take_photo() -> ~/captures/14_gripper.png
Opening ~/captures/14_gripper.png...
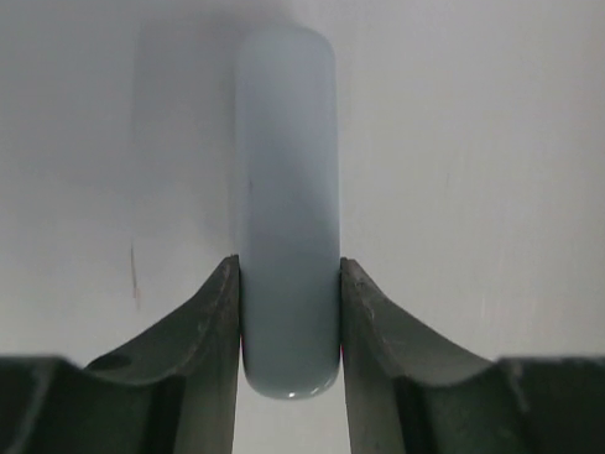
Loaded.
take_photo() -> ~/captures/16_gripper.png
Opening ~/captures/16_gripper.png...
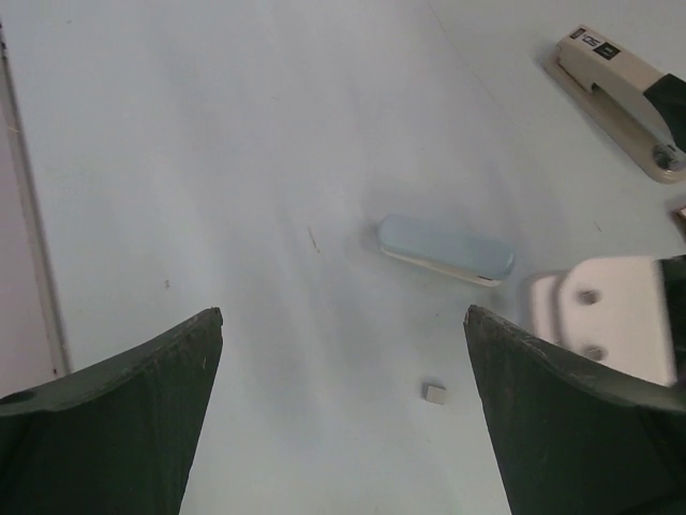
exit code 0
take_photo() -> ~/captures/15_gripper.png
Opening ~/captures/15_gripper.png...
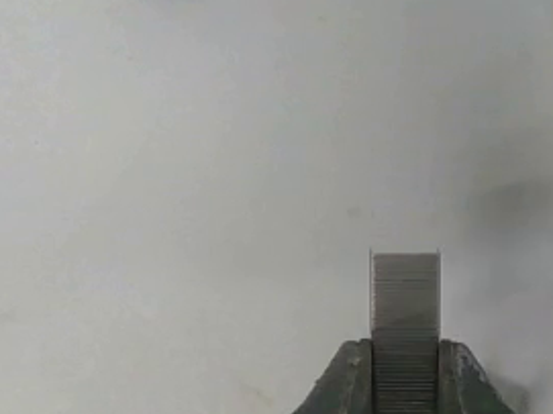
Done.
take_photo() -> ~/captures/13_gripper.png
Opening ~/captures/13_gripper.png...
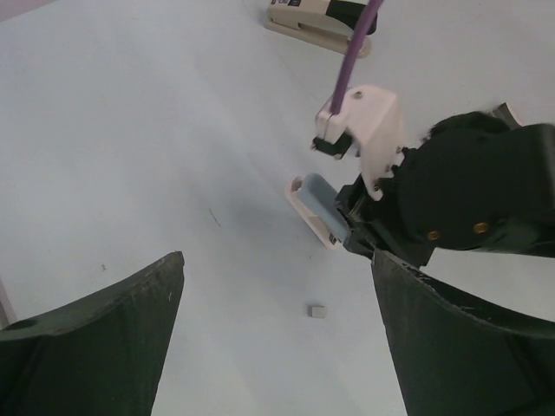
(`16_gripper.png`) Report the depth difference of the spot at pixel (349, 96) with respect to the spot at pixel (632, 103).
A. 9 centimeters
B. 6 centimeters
B. 6 centimeters

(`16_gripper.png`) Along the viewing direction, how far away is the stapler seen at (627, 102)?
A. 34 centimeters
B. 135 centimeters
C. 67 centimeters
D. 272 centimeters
A. 34 centimeters

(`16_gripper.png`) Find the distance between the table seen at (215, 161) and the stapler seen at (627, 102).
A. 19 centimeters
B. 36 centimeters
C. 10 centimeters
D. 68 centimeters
B. 36 centimeters

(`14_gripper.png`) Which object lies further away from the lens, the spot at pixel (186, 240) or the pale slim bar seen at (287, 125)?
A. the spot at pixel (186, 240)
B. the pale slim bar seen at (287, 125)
A. the spot at pixel (186, 240)

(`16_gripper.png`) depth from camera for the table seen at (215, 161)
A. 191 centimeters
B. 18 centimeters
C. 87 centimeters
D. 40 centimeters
D. 40 centimeters

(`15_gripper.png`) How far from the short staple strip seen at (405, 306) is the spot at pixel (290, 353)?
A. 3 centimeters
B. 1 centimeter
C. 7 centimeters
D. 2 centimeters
A. 3 centimeters

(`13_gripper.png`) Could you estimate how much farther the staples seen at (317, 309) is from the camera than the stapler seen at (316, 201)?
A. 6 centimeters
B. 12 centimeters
A. 6 centimeters

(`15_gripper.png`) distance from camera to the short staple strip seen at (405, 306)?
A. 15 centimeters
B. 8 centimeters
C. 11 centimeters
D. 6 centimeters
A. 15 centimeters

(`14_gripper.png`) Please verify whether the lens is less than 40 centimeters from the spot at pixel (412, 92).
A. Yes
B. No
A. Yes

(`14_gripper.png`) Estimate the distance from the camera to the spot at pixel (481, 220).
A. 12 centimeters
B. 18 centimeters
B. 18 centimeters

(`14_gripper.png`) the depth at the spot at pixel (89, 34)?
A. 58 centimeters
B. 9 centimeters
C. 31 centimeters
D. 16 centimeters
D. 16 centimeters

